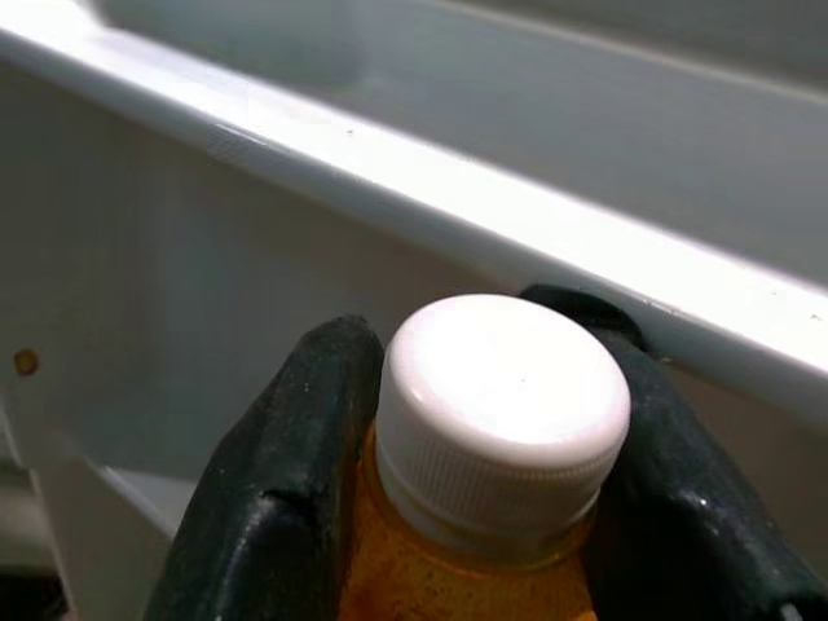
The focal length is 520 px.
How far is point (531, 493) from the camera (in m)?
0.056
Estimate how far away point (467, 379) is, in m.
0.060
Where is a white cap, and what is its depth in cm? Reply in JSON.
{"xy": [505, 410], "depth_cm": 5.7}
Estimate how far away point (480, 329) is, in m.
0.068
